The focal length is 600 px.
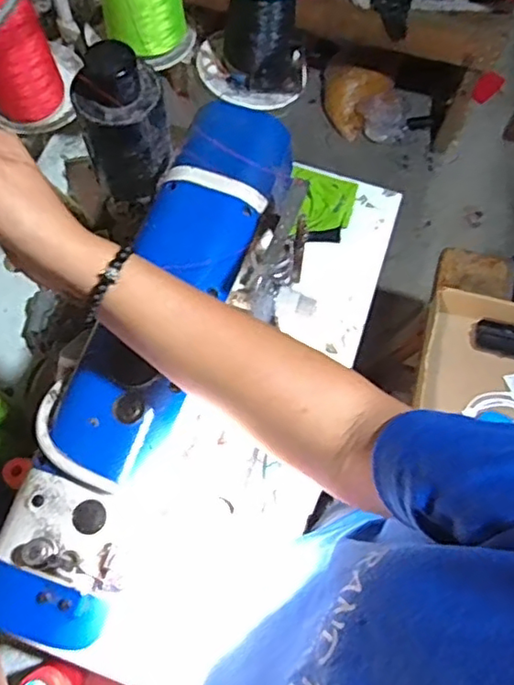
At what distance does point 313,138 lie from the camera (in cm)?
190.5

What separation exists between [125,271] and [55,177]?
0.60 m

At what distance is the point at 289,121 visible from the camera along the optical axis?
1900 mm

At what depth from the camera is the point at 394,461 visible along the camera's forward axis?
13.10 inches

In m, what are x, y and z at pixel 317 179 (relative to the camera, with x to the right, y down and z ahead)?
(0.090, -0.241, 0.883)

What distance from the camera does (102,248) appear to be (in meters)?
0.37

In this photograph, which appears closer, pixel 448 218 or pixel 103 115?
pixel 103 115

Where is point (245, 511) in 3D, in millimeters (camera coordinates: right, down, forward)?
(-15, 209, 742)

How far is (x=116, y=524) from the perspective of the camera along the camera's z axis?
70.6 cm

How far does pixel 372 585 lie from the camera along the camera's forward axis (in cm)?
30.3

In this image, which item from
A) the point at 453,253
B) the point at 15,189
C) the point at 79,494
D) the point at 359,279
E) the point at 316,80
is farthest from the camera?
the point at 316,80

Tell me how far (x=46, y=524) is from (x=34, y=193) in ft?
0.75

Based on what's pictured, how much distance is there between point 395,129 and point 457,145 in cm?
18.9

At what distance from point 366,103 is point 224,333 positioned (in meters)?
1.60

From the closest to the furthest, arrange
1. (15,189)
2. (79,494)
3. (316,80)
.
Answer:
1. (15,189)
2. (79,494)
3. (316,80)

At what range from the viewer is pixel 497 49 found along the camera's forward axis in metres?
1.46

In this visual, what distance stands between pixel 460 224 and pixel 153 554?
1.44m

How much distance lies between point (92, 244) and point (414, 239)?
1489 mm

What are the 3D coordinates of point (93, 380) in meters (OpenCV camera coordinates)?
(-0.127, 0.030, 0.465)

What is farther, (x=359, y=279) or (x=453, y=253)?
(x=453, y=253)

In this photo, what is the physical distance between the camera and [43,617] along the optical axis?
0.40 meters

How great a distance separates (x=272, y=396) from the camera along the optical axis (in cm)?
36.9

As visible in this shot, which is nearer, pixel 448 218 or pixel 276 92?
pixel 276 92
